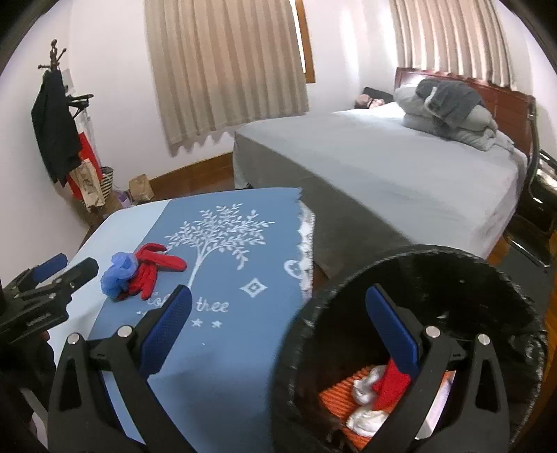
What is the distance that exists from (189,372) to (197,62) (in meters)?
2.24

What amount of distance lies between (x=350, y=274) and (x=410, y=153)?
0.75 meters

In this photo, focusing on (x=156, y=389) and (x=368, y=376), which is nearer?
(x=156, y=389)

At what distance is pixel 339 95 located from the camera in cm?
225.8

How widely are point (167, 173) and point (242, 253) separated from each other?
2064mm

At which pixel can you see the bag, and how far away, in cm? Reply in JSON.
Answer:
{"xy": [118, 274], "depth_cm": 23.6}

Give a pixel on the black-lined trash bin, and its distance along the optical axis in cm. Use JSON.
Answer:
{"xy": [453, 265], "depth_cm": 22.0}

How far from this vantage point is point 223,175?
2126 millimetres

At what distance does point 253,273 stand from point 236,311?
6.3cm

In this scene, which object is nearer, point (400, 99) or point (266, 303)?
point (266, 303)

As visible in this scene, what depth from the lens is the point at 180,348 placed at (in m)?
0.20

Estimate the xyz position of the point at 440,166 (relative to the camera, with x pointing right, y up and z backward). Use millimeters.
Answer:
(581, 225, -588)

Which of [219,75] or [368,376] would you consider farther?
[219,75]

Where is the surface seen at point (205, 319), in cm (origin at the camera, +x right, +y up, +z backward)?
(-9.0, -11.0, -23.2)

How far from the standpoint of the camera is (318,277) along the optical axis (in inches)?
34.30

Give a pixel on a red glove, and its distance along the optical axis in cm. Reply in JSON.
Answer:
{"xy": [390, 383], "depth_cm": 19.4}

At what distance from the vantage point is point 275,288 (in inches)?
10.22

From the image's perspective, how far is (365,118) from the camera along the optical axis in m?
1.39

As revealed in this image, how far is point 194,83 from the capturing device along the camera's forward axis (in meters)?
1.54

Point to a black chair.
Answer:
(540, 195)

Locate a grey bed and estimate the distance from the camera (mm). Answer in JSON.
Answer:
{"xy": [383, 167], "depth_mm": 606}

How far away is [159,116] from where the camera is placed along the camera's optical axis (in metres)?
1.63
